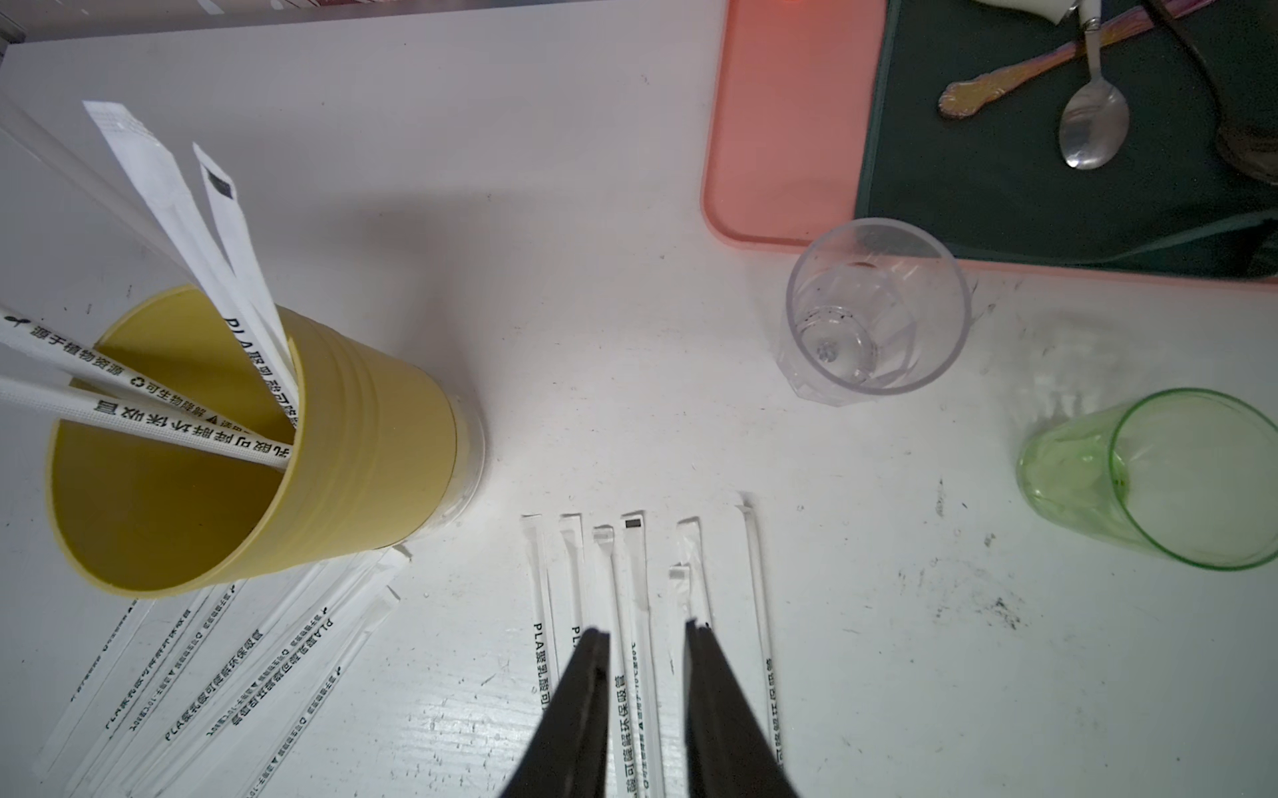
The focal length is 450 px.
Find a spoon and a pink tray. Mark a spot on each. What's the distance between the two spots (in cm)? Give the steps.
Spoon: pixel (1092, 132), depth ≈ 29.4 cm
Pink tray: pixel (782, 137), depth ≈ 33.3 cm
Offset in the image plane ≈ 19.4 cm
Depth offset = 33.3 − 29.4 = 3.9 cm
Total distance = √(offset in the image plane² + depth offset²) = √(19.4² + 3.9²) = 19.8 cm
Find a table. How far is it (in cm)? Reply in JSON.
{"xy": [600, 413], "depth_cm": 31.5}
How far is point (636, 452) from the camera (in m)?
0.307
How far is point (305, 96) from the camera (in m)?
0.401
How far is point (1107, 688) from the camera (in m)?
0.250
